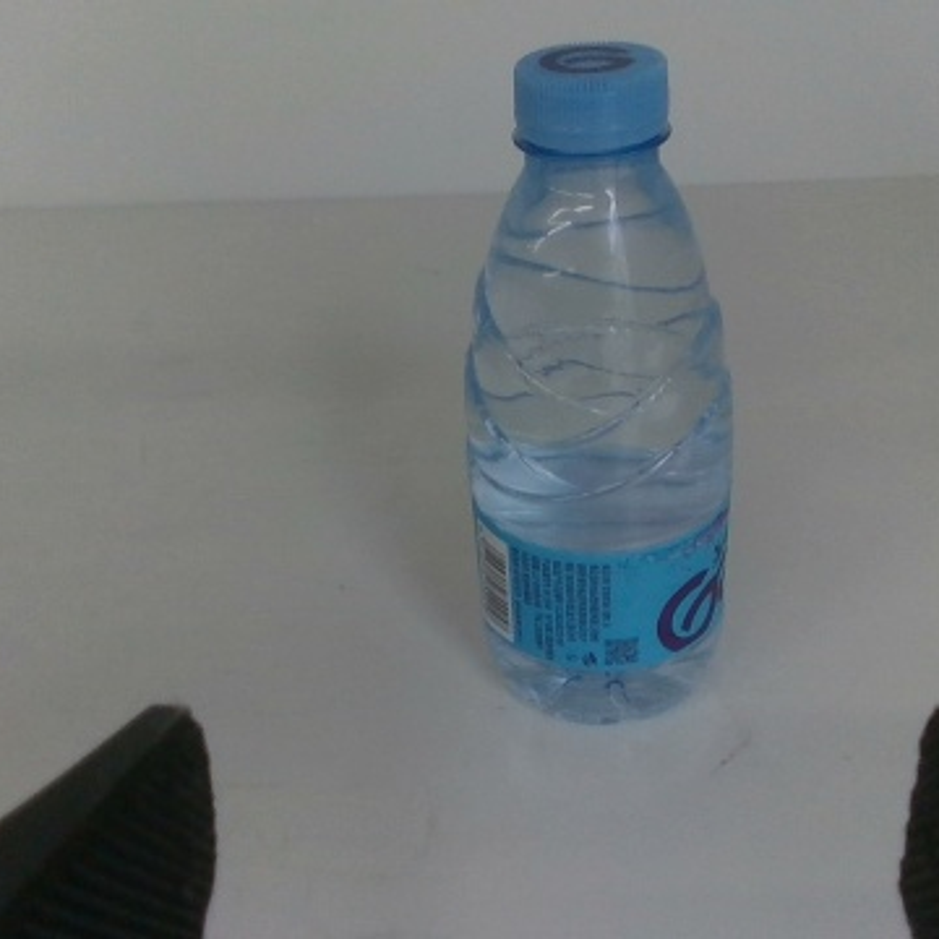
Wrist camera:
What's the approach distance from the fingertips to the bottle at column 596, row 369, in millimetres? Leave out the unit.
142
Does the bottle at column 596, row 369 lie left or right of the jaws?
right
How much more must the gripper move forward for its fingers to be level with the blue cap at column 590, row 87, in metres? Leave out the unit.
0.136
